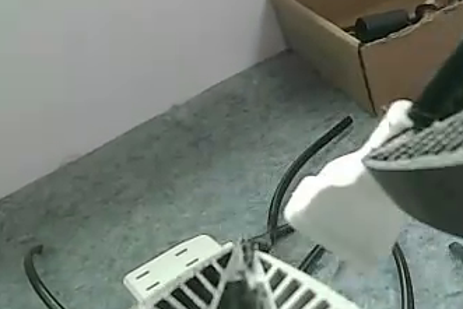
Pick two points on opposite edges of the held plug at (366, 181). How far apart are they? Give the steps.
Actual size ≈ 2.0 cm
Edge pixels: (343, 155), (403, 225)
Size in the image = sqrt((403 - 343)^2 + (225 - 155)^2) = 92 px
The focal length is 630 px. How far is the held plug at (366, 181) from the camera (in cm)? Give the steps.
Distance from the camera = focal length * actual size / size in the image = 630 * 2.0 / 92 = 13.7 cm
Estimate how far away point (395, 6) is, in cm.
51.2
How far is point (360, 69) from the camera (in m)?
0.378
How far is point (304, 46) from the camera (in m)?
0.471
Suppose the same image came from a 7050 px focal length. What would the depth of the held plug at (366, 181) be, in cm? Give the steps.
Distance from the camera = focal length * actual size / size in the image = 7050 * 2.0 / 92 = 153.3 cm
